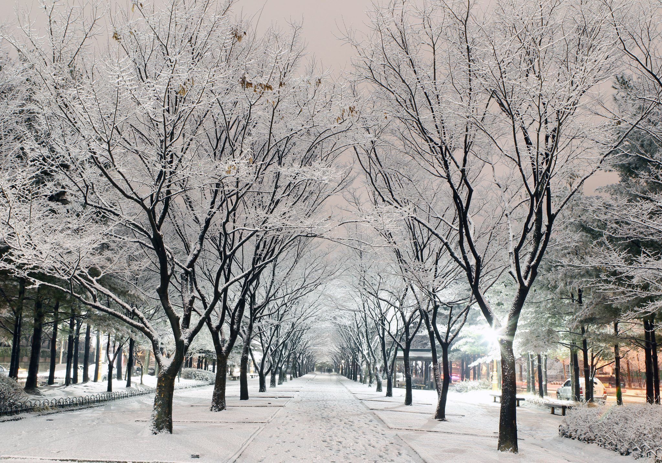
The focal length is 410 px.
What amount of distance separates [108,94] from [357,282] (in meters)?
19.1

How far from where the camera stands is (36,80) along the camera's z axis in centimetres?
819

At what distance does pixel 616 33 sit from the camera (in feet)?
24.8

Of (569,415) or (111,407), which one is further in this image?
(111,407)

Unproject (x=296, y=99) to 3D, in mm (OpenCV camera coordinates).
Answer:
(-878, -3354, 10555)

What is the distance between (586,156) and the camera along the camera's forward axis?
8.43 m

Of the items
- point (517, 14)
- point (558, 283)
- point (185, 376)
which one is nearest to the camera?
point (517, 14)

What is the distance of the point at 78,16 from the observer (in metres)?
7.19

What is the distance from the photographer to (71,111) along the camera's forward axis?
23.8ft

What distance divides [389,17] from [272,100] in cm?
307

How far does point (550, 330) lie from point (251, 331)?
1423 centimetres

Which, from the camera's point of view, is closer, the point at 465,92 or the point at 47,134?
the point at 465,92

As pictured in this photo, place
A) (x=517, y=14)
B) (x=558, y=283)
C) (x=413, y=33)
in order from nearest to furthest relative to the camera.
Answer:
(x=517, y=14) < (x=413, y=33) < (x=558, y=283)

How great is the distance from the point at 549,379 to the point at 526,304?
6039 cm

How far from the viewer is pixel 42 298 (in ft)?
50.9

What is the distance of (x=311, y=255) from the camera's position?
24484 millimetres

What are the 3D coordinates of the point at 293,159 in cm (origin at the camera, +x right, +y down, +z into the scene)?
(-120, -232, 1328)

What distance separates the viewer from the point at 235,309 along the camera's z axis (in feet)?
47.5

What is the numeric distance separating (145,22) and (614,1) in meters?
8.92

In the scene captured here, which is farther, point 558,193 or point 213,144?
point 558,193

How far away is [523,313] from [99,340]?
113ft

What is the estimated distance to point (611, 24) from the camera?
25.0 feet

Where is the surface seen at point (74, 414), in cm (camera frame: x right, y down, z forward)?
(-822, 587, 1326)
